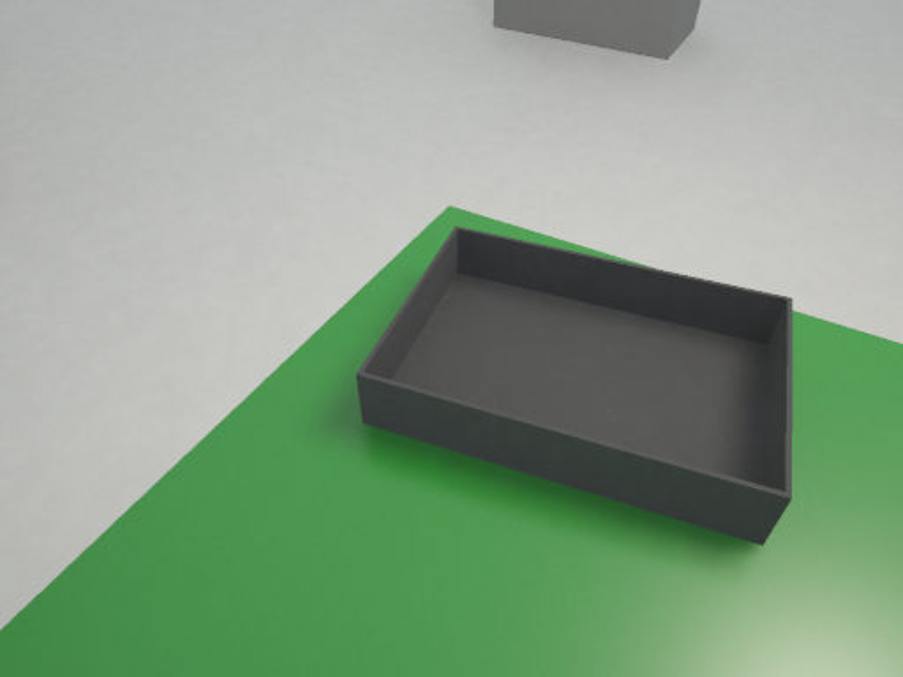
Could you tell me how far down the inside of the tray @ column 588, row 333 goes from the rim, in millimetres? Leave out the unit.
48
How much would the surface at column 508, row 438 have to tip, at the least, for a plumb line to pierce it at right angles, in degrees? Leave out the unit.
90
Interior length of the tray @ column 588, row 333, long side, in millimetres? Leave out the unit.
269
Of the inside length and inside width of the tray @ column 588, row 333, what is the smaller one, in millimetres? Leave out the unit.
185
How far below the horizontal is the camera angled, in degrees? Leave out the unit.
43
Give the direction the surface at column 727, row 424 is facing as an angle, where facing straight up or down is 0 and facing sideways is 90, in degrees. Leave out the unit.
0
